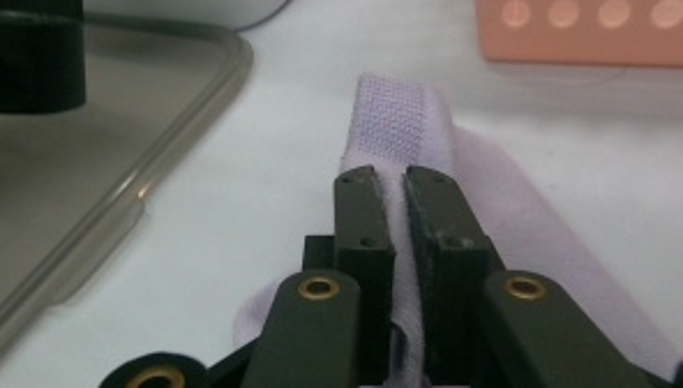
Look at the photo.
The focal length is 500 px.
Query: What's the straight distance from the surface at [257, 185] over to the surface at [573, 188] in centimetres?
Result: 10.1 centimetres
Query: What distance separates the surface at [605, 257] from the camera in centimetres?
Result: 12.4 centimetres
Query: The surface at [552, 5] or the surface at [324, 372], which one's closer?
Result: the surface at [324, 372]
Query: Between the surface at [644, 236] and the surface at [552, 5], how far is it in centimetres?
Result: 7.9 centimetres
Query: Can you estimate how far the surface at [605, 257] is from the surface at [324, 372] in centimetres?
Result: 9.6 centimetres
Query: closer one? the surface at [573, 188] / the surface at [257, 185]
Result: the surface at [573, 188]
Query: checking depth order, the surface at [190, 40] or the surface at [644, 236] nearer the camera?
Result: the surface at [644, 236]
